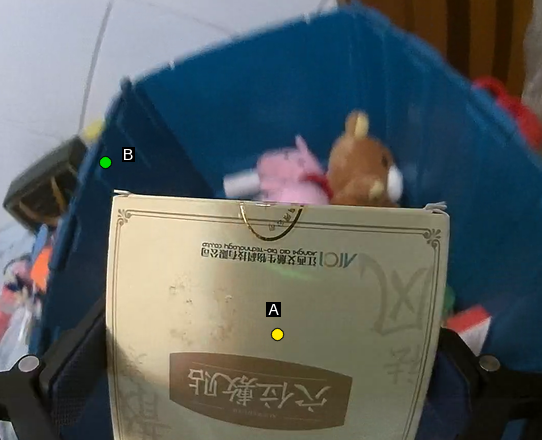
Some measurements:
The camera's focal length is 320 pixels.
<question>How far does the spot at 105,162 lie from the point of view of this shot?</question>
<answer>0.342 metres</answer>
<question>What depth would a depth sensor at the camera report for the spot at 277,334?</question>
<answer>0.080 metres</answer>
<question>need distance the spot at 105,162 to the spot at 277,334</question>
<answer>0.344 metres</answer>
